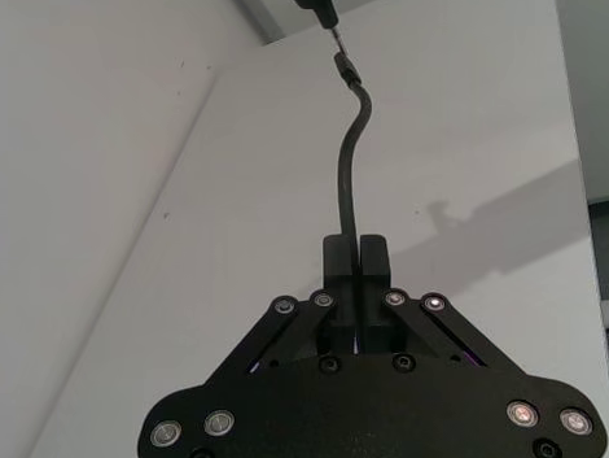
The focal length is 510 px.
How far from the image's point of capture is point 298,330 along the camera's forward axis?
14.0 cm

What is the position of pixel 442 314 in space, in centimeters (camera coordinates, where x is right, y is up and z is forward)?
(3.8, -2.3, 13.8)

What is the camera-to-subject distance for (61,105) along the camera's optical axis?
0.595 metres

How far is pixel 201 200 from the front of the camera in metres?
0.627

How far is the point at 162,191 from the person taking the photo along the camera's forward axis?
2.279ft

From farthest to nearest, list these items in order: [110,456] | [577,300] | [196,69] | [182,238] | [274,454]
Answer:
[196,69] > [182,238] > [110,456] > [577,300] > [274,454]

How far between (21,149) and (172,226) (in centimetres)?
17.6

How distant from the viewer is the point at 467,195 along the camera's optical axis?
0.412 metres

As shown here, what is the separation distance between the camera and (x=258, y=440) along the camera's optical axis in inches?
3.84

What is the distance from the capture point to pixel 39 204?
0.559m

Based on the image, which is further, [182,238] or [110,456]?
[182,238]

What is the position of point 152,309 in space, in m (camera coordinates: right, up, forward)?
(-0.157, -0.083, 0.544)

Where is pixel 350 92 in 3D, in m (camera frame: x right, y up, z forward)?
(0.055, 0.161, 0.599)

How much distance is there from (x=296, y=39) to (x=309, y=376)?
2.414 feet

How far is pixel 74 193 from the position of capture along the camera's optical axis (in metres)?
0.597

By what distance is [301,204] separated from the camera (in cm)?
51.9

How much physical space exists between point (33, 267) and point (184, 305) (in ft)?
0.549

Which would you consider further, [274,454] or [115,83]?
[115,83]

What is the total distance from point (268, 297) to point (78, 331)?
250 millimetres

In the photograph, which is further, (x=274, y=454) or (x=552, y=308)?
(x=552, y=308)

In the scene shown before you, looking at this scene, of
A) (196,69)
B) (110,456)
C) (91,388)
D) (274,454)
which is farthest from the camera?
(196,69)

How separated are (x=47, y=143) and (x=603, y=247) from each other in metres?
1.125

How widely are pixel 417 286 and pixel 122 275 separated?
1.233ft
